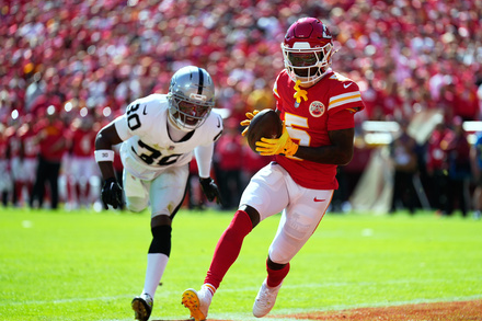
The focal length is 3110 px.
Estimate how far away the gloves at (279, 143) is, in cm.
1565.0
